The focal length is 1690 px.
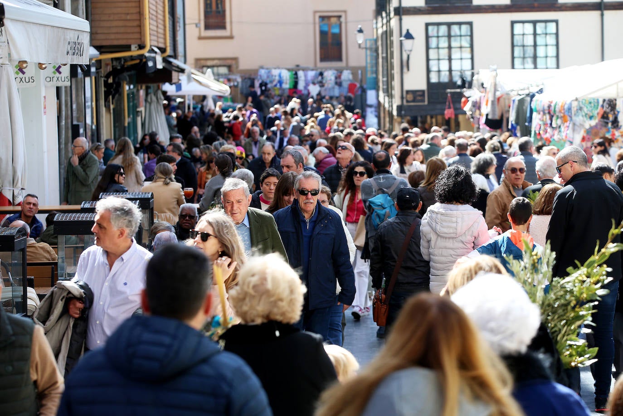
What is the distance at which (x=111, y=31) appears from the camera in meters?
29.1

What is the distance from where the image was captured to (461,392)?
464 cm

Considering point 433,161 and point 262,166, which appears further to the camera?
point 262,166

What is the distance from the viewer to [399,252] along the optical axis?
569 inches

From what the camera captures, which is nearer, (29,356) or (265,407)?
(265,407)

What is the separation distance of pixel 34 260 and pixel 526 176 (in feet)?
32.2

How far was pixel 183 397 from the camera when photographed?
16.3ft

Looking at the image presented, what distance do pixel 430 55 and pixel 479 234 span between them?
48.7 metres

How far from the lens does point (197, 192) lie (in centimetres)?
2498

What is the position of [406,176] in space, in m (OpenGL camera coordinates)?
(1.35, 0.46, -24.17)

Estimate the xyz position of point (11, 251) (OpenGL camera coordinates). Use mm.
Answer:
(-2014, -294, -11359)

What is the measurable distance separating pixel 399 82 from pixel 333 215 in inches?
1931

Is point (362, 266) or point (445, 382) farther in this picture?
point (362, 266)

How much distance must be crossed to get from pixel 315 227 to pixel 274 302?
20.4 feet

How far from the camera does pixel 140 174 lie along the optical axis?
23.5m

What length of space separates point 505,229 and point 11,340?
1158 centimetres

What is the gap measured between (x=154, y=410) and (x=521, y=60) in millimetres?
58443

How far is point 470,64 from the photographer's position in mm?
62062

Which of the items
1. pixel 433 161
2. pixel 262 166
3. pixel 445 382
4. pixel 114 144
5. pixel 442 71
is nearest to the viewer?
pixel 445 382

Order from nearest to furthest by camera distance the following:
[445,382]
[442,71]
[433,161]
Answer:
[445,382], [433,161], [442,71]

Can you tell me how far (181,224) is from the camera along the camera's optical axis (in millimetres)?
16266

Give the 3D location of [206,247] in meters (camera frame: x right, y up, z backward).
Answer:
(-0.62, -0.23, -10.05)

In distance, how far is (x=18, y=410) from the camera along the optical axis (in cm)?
644
